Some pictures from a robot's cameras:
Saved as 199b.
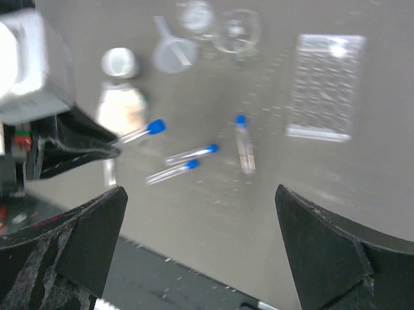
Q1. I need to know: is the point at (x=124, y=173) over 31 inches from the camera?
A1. No.

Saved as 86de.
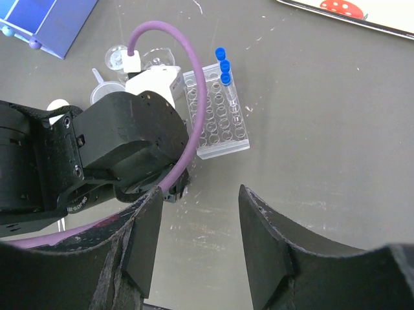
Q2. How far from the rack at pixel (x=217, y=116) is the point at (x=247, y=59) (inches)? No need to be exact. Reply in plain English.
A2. Taking depth into account, the point at (x=247, y=59) and the rack at pixel (x=217, y=116) are 4 inches apart.

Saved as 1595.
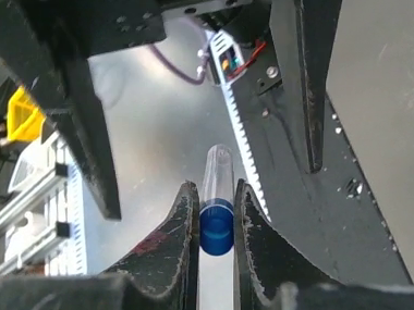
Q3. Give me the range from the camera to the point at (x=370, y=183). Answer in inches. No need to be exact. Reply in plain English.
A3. From where the picture was taken, the point at (x=370, y=183) is about 16 inches away.

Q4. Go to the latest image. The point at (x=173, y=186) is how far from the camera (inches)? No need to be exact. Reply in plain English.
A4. The depth at the point at (x=173, y=186) is 24 inches.

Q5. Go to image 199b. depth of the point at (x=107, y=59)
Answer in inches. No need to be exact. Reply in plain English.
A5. The picture puts the point at (x=107, y=59) at a depth of 16 inches.

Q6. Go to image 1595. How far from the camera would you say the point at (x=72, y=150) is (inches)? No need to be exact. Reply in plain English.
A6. Along the camera's viewing axis, the point at (x=72, y=150) is 6 inches out.

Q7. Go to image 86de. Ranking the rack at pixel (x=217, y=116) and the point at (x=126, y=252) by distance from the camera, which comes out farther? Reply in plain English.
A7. Between the point at (x=126, y=252) and the rack at pixel (x=217, y=116), the one that lies farther from the camera is the rack at pixel (x=217, y=116).

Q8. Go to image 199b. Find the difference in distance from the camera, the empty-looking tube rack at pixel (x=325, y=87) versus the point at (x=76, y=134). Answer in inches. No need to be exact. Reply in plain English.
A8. The range offset of the empty-looking tube rack at pixel (x=325, y=87) beyond the point at (x=76, y=134) is 6 inches.

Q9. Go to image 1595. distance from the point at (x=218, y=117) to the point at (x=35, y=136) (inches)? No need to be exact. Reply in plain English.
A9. A straight line from the point at (x=218, y=117) to the point at (x=35, y=136) would be 86 inches long.

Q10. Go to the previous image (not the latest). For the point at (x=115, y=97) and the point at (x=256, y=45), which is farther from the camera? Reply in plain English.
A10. Given the point at (x=115, y=97) and the point at (x=256, y=45), the farther one from the lens is the point at (x=256, y=45).

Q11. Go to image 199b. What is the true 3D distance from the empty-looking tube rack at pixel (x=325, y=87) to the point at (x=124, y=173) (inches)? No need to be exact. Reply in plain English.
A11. Going straight from the empty-looking tube rack at pixel (x=325, y=87) to the point at (x=124, y=173) covers 13 inches.

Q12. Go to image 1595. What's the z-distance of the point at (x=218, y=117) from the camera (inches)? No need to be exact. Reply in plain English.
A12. Looking through the camera, the point at (x=218, y=117) is about 23 inches away.

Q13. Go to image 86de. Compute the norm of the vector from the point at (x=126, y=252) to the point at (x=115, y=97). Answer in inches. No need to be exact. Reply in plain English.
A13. distance from the point at (x=126, y=252) to the point at (x=115, y=97) is roughly 4 inches

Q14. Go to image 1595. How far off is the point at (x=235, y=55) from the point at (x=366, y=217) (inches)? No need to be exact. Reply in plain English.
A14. Measured in 3D, the distance from the point at (x=366, y=217) to the point at (x=235, y=55) is 11 inches.

